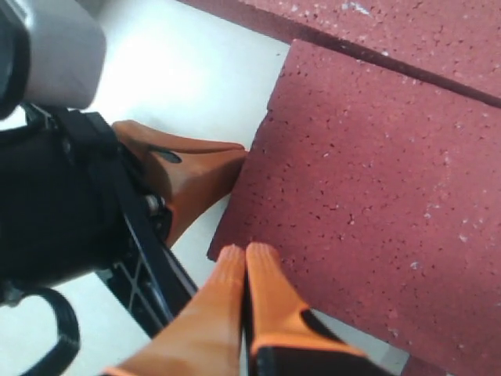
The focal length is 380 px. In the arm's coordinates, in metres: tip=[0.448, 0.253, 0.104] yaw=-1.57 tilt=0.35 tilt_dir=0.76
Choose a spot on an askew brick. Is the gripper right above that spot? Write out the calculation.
Askew brick: pixel (369, 180)
Going straight down, the gripper lands at: (280, 222)
Gap right in the picture ≈ 0.041 m
Gap up in the picture ≈ 0.022 m
Picture right, in the arm's axes = (cos(yaw), sin(yaw)) = (cos(-1.57), sin(-1.57)) = (0.001, -1.000)
Picture up, in the arm's axes = (-sin(yaw), cos(yaw)) = (1.000, 0.001)
Move = gap right × picture right + gap up × picture up = 0.041 × (0.001, -1.000) + 0.022 × (1.000, 0.001) = (0.022, -0.041) m
Target = tip + move = (0.448, 0.253) + (0.022, -0.041) = (0.470, 0.212) m
Length of the move = √(0.022² + (-0.041)²) = 0.047 m
Lined up (within 0.02 m)? 0.047 ≥ 0.02, so no
